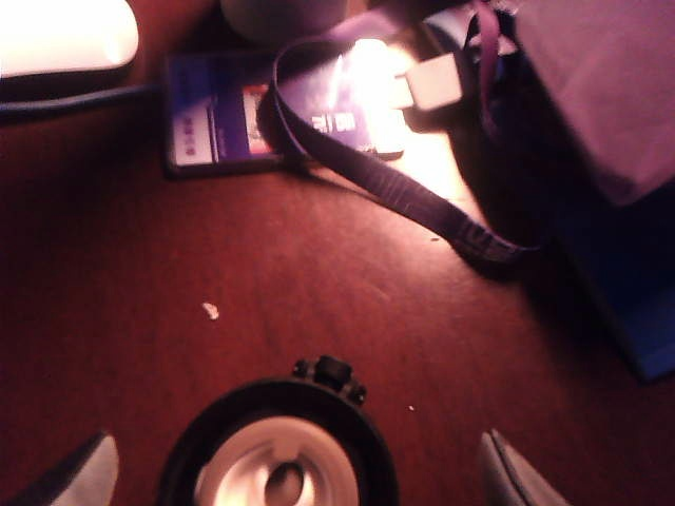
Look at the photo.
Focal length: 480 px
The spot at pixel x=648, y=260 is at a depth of 8 inches.
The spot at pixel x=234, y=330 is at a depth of 7 inches.
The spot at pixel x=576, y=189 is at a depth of 8 inches.
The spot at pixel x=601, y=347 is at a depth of 7 inches.
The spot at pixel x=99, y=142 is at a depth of 8 inches.
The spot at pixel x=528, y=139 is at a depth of 8 inches.
